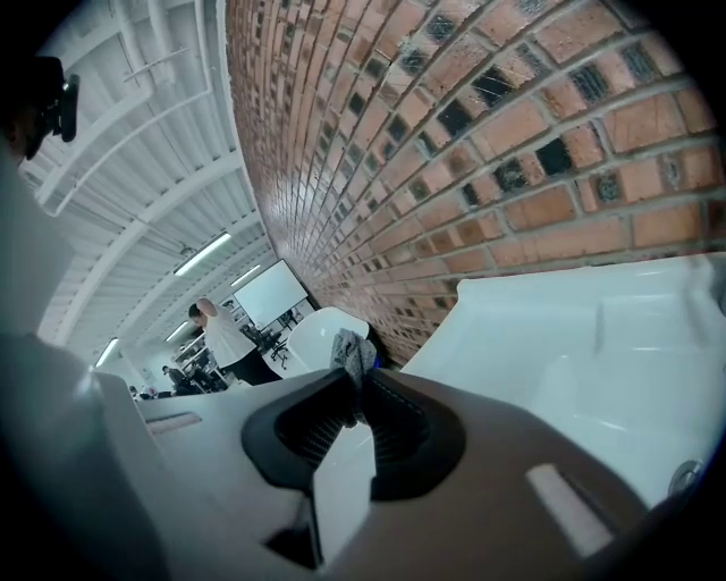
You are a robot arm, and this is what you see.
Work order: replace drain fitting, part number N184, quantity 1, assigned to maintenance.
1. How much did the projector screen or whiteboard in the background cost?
The photo can't show what it cost, so I can't tell.
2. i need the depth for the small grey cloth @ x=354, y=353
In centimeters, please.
10.7
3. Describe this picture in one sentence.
A wide-angle view from a gripper shows its black fingers holding a grey cloth near white basins along a brick wall, with people and office chairs in the room behind.
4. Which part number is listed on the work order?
The part number listed is N184.
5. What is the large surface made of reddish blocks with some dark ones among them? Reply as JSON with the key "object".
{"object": "brick wall"}
